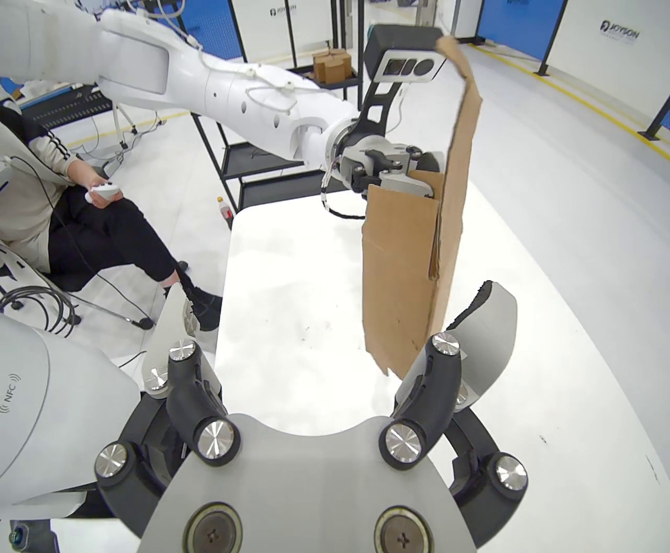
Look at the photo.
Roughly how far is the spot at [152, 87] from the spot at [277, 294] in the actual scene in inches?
14.4 inches
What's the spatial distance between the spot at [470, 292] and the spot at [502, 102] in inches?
102.8 inches
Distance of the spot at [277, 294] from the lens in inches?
18.7 inches
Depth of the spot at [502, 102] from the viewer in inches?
79.5 inches
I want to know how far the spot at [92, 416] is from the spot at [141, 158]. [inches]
103.6 inches
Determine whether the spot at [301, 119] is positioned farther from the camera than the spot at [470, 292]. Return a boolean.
false
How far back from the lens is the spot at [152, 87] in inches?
13.5 inches
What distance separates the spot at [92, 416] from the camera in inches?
12.5 inches
